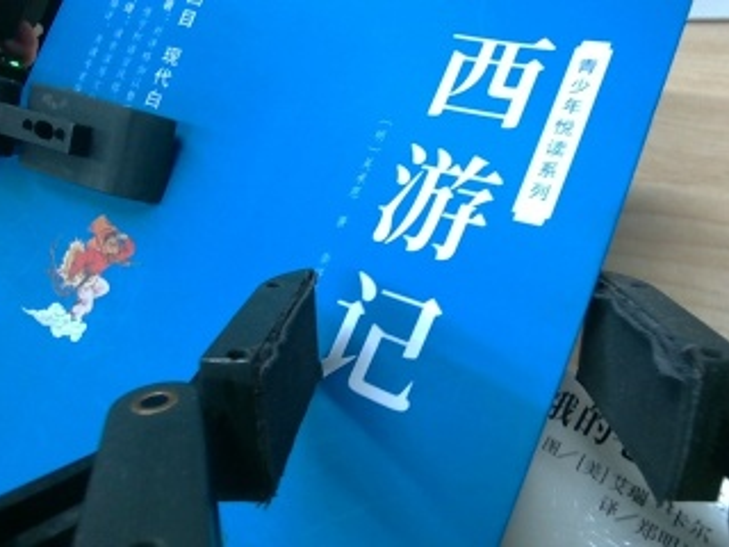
Q: Which of the two, the surface at <219, 183> or the surface at <397, 304>, is further from the camera?
A: The surface at <219, 183>.
Q: What's the distance from my viewpoint to the surface at <258, 411>? Roughly is fine.
A: 68 mm.
Q: Distance of the surface at <258, 411> relative to the surface at <582, 299>? Roughly is fine.
A: 53 mm.
Q: What's the camera depth reading for the surface at <436, 338>? Roughly is fine.
A: 88 mm.
Q: Any idea how far the surface at <575, 197> is from the surface at <219, 183>? Roughly is fine.
A: 85 mm.
